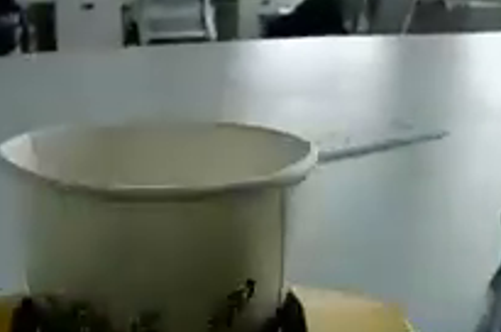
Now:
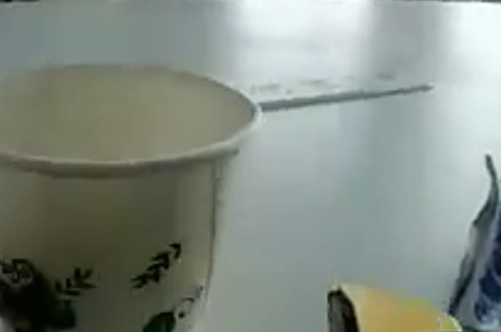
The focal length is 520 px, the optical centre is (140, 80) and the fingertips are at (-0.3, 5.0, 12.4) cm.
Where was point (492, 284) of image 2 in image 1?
out of view
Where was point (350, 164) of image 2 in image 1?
[372, 221]
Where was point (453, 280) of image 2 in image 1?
out of view
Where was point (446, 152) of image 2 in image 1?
[464, 201]
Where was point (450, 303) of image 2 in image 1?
out of view
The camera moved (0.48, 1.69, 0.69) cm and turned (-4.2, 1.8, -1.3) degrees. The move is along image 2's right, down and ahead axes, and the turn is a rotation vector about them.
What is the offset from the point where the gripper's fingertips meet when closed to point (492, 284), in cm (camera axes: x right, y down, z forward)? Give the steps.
In image 1: out of view, so can't triangulate
Depth ~ 14.0 cm
Right of the camera ~ 12.2 cm
Down from the camera ~ 7.1 cm
Offset = (right, down, depth) - fingertips = (12.2, 7.1, 14.0) - (-0.3, 5.0, 12.4) = (12.5, 2.1, 1.6) cm
Between the fingers? no
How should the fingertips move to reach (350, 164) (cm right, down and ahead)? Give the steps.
In image 1: (372, 221)
Lens distortion: too large to triangulate
Depth ~ 26.9 cm
Right of the camera ~ 11.6 cm
Down from the camera ~ 4.7 cm
Offset = (right, down, depth) - fingertips = (11.6, 4.7, 26.9) - (-0.3, 5.0, 12.4) = (11.9, -0.3, 14.5) cm
Between the fingers? no
